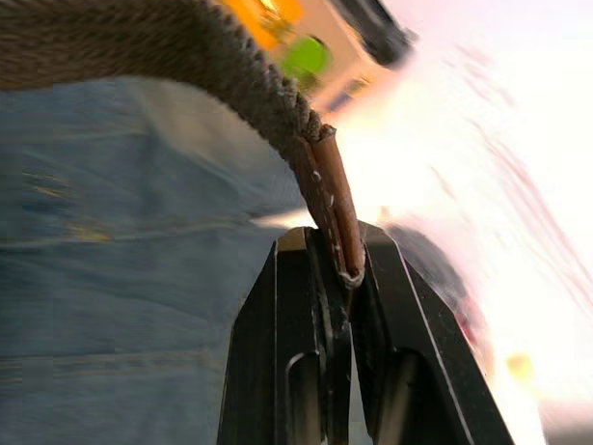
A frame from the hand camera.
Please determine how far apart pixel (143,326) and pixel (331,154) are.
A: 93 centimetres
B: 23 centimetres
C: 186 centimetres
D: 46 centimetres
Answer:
B
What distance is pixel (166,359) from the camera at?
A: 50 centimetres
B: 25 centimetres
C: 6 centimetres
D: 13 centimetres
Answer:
B
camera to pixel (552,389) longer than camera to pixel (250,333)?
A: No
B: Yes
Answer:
B
